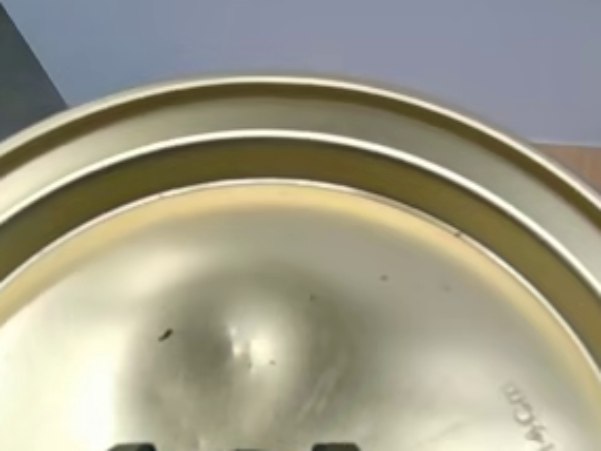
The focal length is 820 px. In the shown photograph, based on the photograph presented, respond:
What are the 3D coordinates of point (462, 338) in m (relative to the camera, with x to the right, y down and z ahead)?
(0.030, 0.021, 0.148)

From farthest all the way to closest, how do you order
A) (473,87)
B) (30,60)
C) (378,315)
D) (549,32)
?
(30,60)
(473,87)
(549,32)
(378,315)

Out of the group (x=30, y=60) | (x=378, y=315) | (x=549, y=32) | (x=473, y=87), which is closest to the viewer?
(x=378, y=315)

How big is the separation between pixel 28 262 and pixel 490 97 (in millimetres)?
394

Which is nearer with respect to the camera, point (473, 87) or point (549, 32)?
point (549, 32)

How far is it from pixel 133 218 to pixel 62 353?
29 mm

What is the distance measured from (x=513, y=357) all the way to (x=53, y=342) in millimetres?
85

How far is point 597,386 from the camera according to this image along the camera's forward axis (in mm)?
142

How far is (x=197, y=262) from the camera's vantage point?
158 millimetres

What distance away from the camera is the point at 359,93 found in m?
0.16

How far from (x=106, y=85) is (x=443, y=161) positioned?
490 mm

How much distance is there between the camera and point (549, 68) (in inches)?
18.69

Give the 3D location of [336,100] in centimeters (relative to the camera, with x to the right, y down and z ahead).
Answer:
(0.7, -2.4, 16.1)

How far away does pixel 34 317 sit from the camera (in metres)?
0.16

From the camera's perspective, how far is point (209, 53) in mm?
549

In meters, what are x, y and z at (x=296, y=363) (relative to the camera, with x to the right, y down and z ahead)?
(-0.001, 0.026, 0.150)

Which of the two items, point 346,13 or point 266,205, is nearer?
point 266,205

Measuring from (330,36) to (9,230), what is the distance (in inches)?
14.77

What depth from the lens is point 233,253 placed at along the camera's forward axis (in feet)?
0.52

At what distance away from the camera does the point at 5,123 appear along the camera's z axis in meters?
1.90

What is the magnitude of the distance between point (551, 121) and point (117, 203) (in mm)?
396

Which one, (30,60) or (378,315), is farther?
(30,60)

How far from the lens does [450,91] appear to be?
1.681ft
